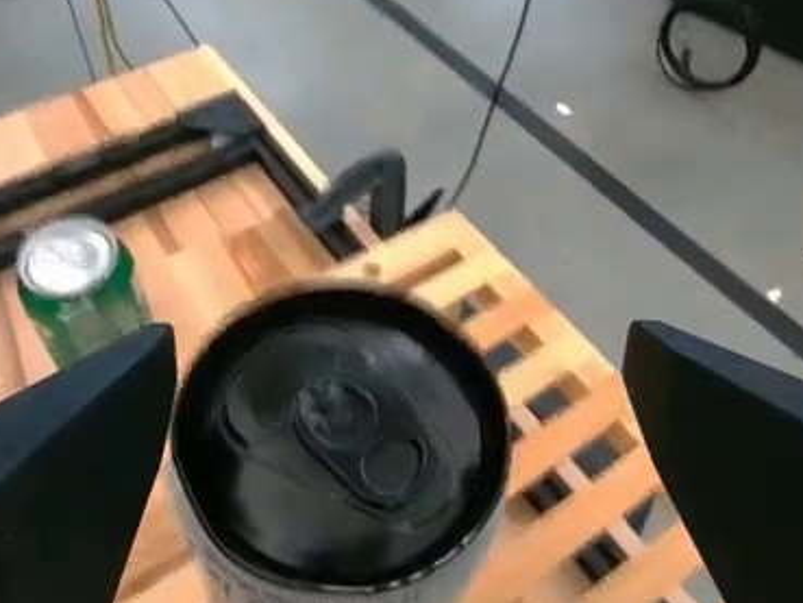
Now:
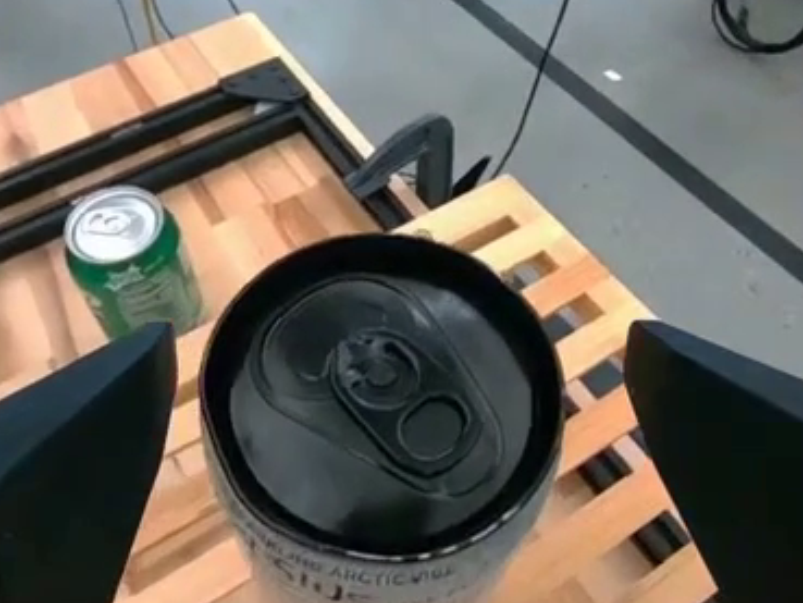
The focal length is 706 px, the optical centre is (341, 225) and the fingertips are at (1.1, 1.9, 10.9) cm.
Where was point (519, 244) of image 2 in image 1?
[464, 276]
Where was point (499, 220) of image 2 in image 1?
[446, 254]
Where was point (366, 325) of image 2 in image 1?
[324, 371]
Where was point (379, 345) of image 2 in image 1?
[338, 387]
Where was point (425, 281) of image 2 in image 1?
[378, 324]
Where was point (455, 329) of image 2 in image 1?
[408, 373]
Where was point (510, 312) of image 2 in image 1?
[456, 352]
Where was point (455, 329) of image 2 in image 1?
[408, 372]
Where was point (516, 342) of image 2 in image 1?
[464, 380]
